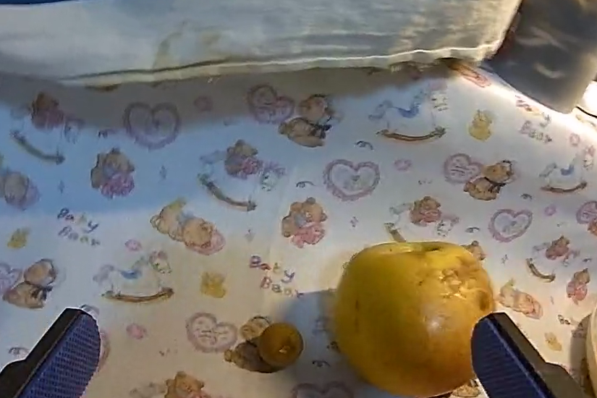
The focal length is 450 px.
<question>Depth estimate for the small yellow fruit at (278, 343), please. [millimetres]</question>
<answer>215 millimetres</answer>
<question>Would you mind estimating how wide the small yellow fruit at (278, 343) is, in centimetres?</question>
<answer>2.4 centimetres</answer>
